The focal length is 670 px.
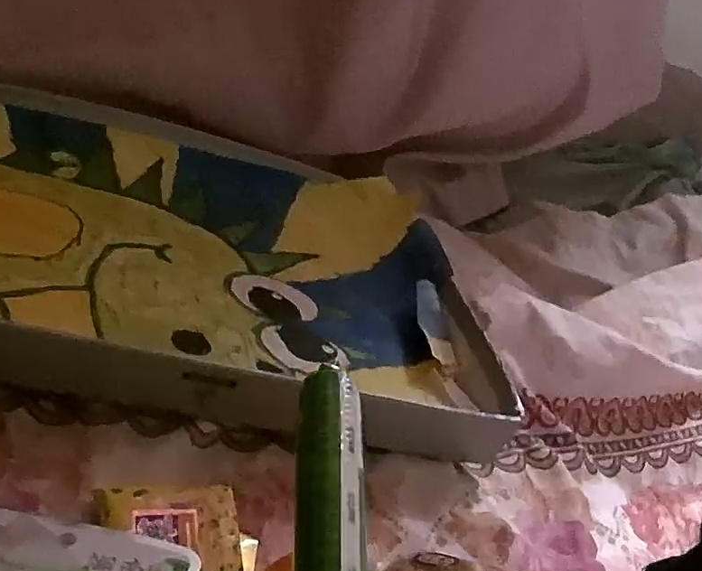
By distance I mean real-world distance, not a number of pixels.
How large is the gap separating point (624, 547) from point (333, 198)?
0.320 metres

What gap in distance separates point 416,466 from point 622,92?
470 millimetres

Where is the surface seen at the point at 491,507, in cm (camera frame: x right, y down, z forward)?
(7.5, 11.5, 33.4)

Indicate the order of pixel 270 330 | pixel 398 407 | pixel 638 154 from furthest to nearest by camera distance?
1. pixel 638 154
2. pixel 270 330
3. pixel 398 407

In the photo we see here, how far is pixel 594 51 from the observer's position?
57.5 cm

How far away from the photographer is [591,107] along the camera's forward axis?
1.973ft

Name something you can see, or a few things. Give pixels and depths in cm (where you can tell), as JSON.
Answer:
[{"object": "green stick snack", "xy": [322, 532]}, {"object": "shallow grey box", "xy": [53, 351], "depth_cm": 24.9}, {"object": "yellow packet", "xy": [180, 532], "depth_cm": 22.4}]

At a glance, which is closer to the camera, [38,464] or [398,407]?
[38,464]

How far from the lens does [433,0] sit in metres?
0.533

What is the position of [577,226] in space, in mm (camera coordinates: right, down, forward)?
(235, -69, 676)

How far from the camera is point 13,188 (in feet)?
1.233

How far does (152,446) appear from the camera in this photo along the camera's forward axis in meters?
0.275

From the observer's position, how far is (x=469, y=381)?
38.8 centimetres

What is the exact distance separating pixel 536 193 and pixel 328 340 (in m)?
0.439

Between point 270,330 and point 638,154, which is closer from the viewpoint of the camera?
point 270,330

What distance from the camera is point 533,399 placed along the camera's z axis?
41.3 centimetres

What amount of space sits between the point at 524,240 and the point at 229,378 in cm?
43.1

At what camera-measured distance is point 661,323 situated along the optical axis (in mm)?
535
